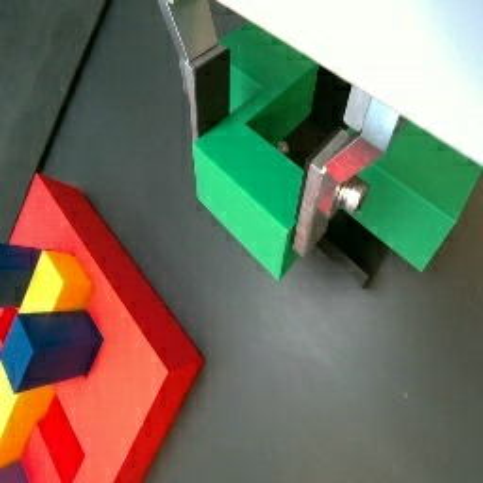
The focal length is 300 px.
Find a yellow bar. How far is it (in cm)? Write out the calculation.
Position in the image: (59, 283)
Opposite edges: (32, 279), (87, 297)
Size in pixels = sqrt((87 - 32)^2 + (297 - 279)^2) = 58 px
Physical size ≈ 4.7 cm
Distance from the camera = focal length * physical size / size in pixels = 300 * 4.7 / 58 = 24.3 cm
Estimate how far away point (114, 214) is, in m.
0.33
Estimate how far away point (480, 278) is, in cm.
18.5
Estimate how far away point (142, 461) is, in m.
0.26
